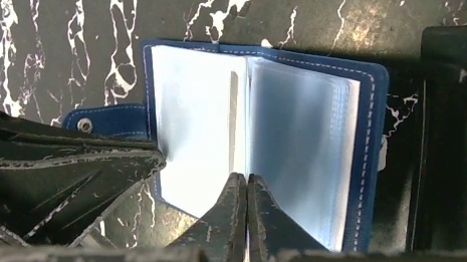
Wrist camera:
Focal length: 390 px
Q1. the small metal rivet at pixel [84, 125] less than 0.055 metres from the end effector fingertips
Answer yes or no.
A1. no

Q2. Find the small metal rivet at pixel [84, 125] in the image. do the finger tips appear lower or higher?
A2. lower

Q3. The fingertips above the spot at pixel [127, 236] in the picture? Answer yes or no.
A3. yes

